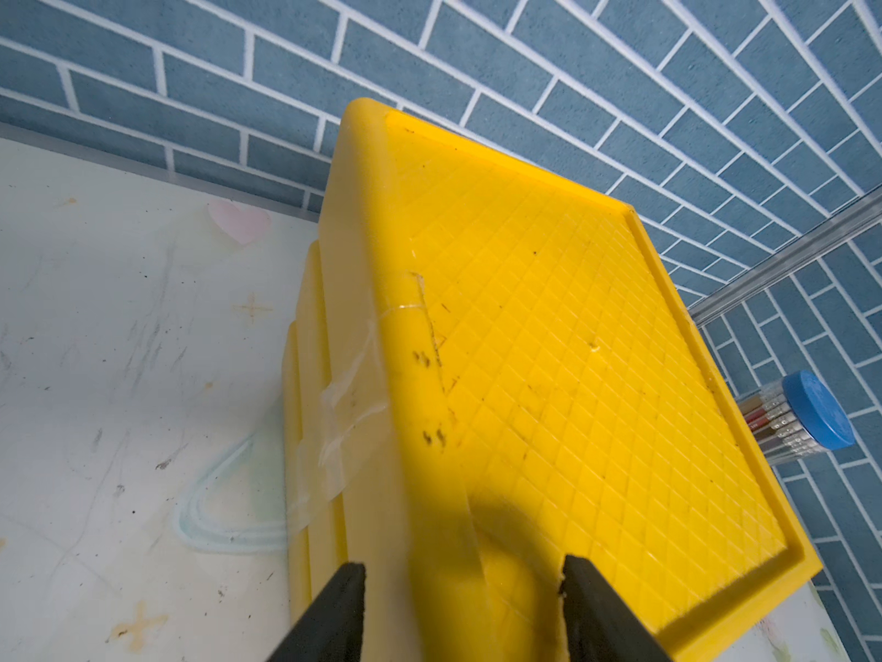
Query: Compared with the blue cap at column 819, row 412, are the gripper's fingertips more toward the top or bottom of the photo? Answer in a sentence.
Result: The gripper's fingertips are nearer the bottom of the photo than the blue cap at column 819, row 412.
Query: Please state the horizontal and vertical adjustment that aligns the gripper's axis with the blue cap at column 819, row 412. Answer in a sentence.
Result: It's 301 millimeters right and 93 millimeters down.
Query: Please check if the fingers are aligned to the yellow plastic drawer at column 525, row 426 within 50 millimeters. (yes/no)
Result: Yes.
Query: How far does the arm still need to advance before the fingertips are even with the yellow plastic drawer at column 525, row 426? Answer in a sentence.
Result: I'd say 34 millimeters.
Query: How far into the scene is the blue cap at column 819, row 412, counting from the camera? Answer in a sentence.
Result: The blue cap at column 819, row 412 sits about 312 millimeters away.
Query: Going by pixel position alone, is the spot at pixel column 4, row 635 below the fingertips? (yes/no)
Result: Yes.
